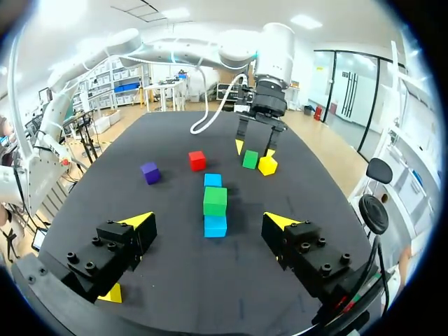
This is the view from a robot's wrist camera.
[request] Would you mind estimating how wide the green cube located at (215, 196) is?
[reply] About 2.9 centimeters.
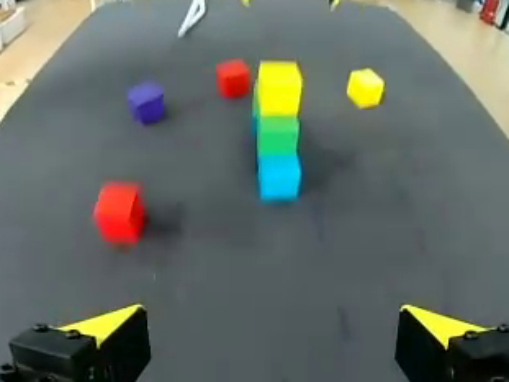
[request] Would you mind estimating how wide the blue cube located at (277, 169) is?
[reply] About 3.3 centimeters.
